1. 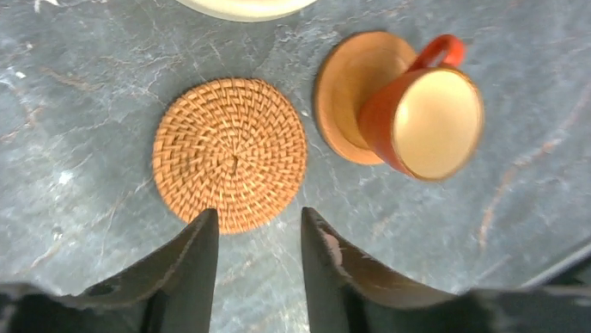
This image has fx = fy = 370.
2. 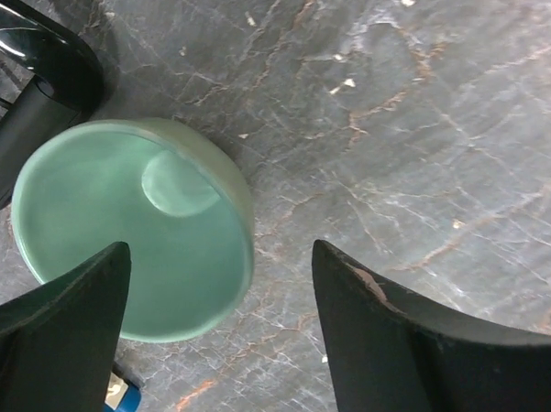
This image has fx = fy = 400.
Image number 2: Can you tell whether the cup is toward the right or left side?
left

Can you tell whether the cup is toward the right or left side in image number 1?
right

